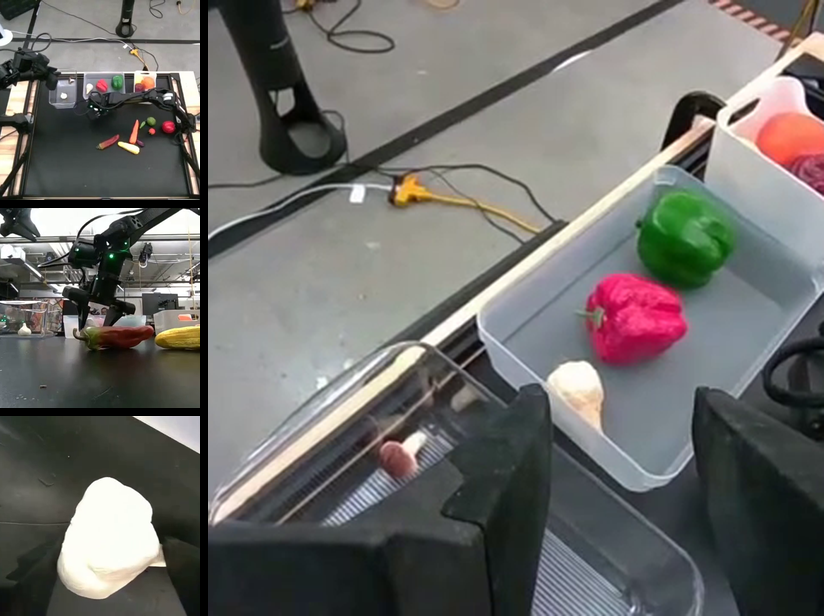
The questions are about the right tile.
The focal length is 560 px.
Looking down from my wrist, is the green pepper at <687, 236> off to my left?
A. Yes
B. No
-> B
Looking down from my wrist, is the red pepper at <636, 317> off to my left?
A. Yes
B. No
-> B
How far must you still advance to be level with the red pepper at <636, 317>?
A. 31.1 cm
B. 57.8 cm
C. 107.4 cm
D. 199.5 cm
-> A
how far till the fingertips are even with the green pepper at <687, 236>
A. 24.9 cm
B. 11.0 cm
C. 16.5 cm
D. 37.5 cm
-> D
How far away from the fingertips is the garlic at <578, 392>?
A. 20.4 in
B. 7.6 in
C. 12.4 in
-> C
